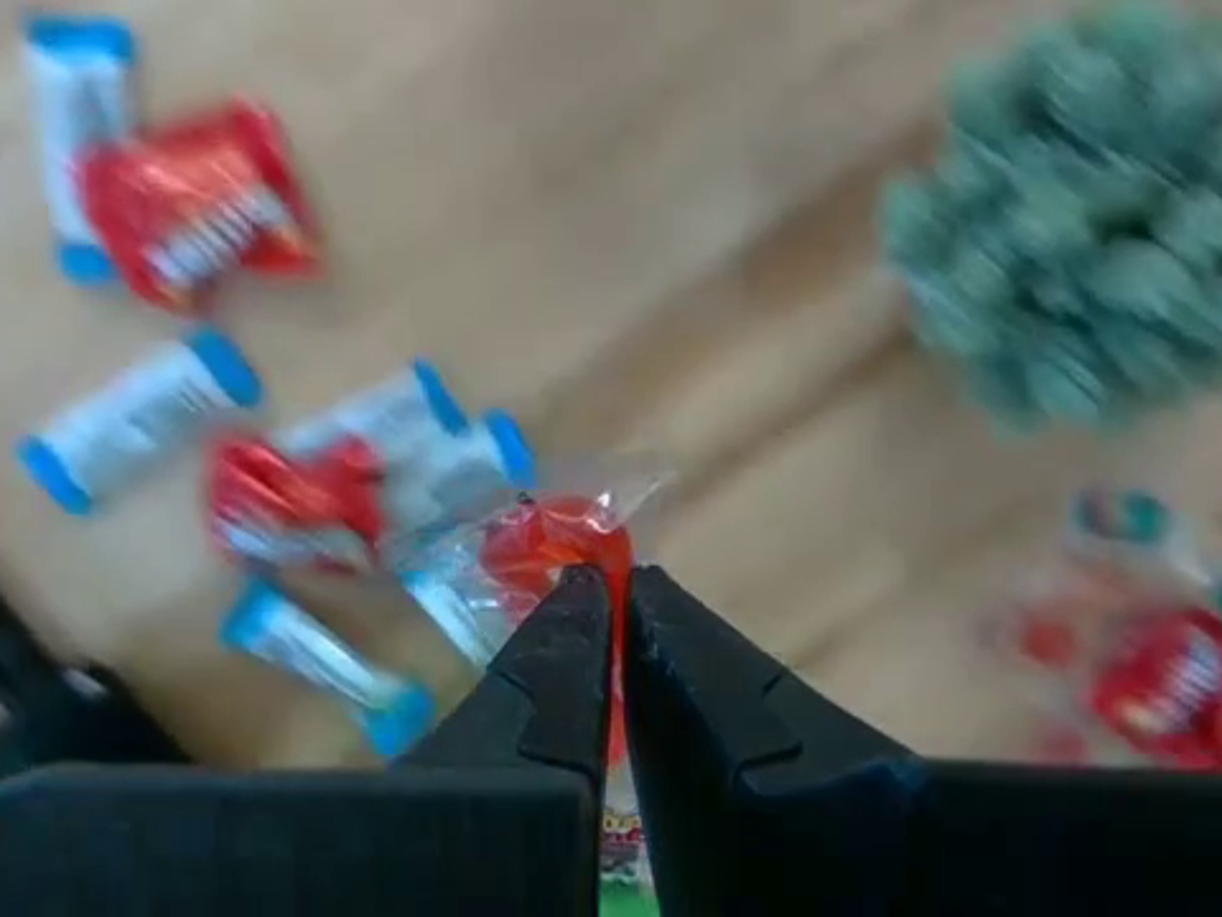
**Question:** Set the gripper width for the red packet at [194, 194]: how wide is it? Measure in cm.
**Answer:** about 7.8 cm

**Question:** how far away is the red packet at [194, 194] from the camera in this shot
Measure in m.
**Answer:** about 0.320 m

